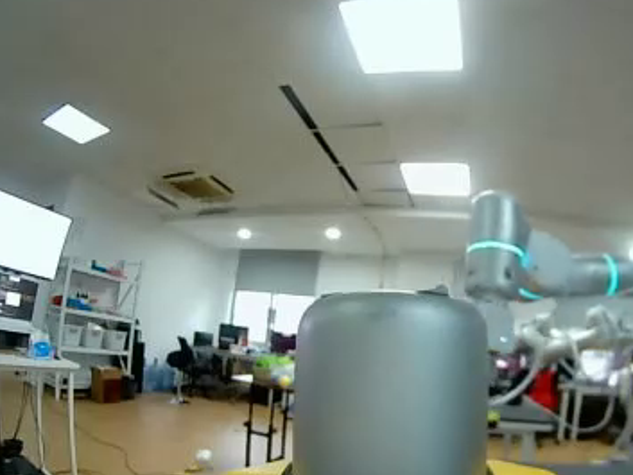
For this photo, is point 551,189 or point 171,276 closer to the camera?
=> point 551,189
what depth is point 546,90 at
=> 1.96 meters
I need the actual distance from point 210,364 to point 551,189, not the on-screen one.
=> 4.71 meters
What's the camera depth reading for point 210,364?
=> 4.97 meters
